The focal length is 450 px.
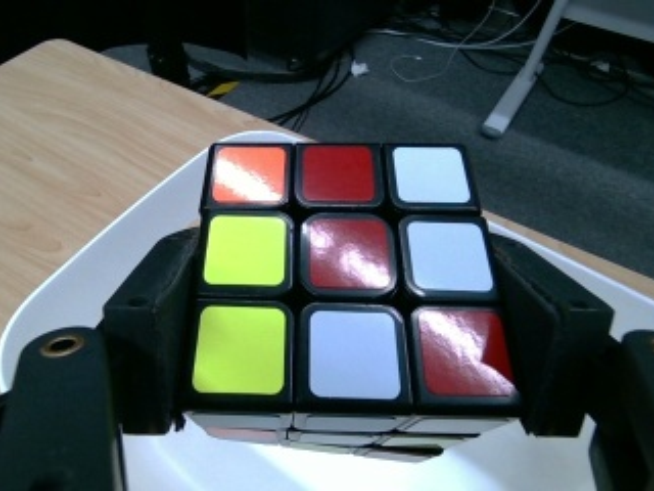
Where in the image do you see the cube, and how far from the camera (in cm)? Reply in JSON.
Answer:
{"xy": [348, 277], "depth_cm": 8.7}

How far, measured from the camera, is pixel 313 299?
8.6 cm

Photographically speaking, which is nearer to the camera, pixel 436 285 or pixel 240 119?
pixel 436 285

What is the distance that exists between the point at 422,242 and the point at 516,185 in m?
1.375

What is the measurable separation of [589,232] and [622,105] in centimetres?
66.0

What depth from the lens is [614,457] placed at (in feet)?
0.213

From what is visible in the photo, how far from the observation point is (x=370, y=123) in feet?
4.863

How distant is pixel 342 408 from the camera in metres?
0.076

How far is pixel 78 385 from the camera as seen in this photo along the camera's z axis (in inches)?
2.19

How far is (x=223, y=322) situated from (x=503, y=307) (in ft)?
0.173

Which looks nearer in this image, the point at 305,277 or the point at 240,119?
the point at 305,277

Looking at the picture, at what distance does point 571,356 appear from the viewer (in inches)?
2.81

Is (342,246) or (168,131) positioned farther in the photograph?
(168,131)

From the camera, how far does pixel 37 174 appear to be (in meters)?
0.422

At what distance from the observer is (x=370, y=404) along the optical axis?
0.076 metres

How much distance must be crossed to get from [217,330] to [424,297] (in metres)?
0.039

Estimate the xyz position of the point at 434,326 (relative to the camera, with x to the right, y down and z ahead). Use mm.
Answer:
(20, 15, 83)

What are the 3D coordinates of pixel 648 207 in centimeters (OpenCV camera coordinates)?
(91.8, -10.8, 132.3)
